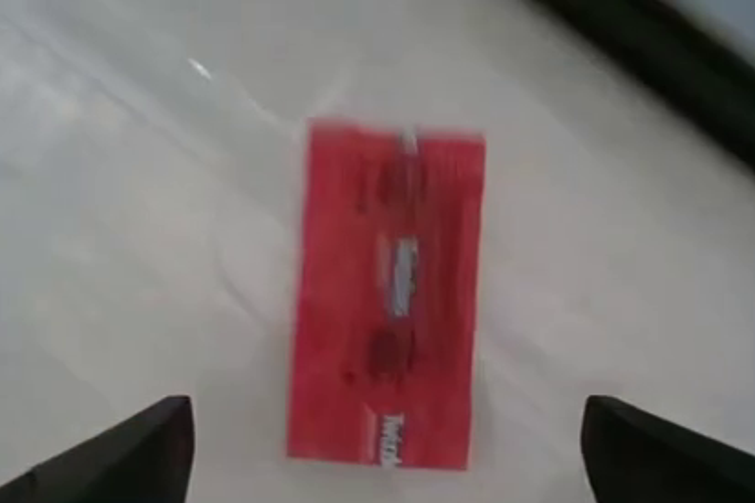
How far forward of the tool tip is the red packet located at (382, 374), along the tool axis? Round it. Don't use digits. Three inches.
